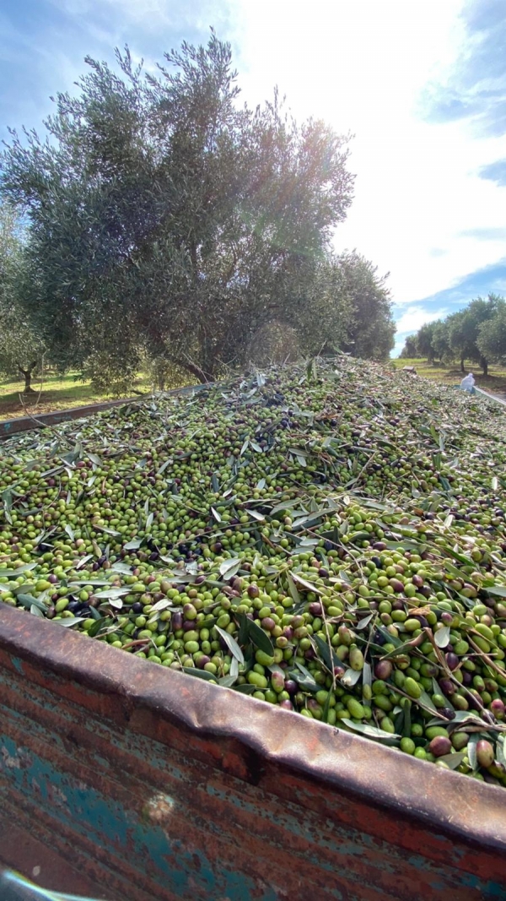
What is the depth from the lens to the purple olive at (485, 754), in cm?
51.8
